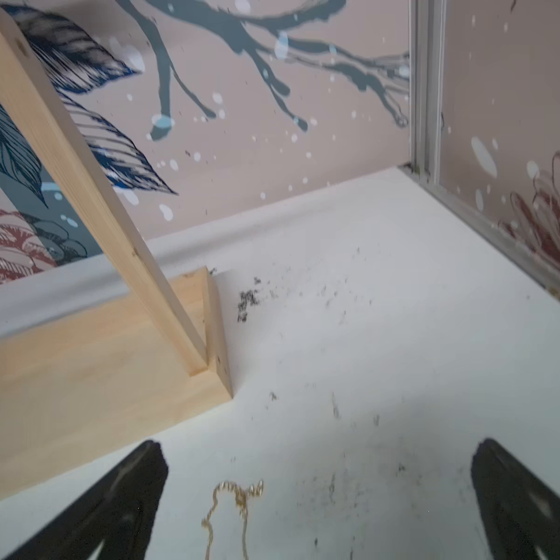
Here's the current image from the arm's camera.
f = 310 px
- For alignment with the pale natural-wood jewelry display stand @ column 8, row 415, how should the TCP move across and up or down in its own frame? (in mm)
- 300 mm to the left, 158 mm down.
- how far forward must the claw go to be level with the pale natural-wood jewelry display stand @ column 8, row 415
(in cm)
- Approx. 14.9 cm.
